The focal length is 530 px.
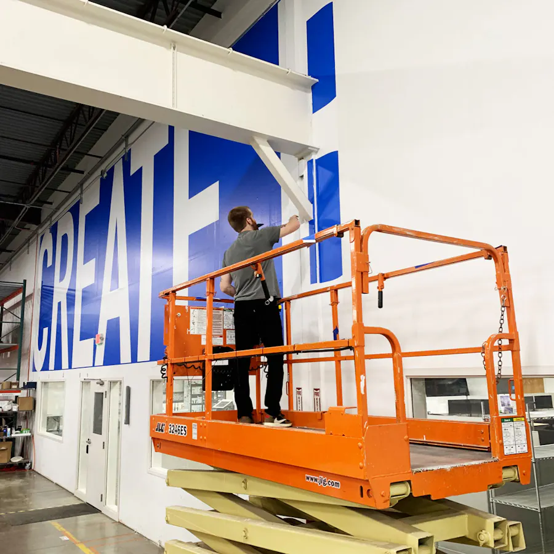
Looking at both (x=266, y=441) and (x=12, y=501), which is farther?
(x=12, y=501)

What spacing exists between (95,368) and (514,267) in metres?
9.01

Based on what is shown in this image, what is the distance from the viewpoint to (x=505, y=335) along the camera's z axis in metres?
2.98

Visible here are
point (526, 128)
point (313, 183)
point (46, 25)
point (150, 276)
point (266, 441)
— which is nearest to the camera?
point (266, 441)

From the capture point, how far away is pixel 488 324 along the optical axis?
3693mm

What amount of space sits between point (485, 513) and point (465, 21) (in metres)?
3.49

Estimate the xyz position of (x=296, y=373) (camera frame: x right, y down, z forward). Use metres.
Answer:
(0.20, 0.99, 5.42)

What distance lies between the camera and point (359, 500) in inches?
93.0

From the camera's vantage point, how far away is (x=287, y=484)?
2879 mm

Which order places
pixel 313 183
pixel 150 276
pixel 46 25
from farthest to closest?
pixel 150 276 > pixel 313 183 > pixel 46 25

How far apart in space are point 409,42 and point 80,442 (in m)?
10.2

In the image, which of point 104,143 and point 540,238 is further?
point 104,143

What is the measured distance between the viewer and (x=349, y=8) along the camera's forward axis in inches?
205

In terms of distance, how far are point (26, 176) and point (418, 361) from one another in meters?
11.9

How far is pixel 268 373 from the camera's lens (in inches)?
150

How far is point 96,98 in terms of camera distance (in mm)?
4621

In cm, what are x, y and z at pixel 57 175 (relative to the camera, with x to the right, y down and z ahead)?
(-549, -253, 1320)

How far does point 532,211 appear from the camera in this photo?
11.6ft

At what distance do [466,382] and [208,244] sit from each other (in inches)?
156

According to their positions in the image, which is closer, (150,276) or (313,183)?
(313,183)

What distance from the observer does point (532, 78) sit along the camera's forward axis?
360 cm

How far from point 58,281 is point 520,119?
12590 millimetres

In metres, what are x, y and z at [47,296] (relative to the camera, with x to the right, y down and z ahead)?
(-6.36, 0.54, 14.66)
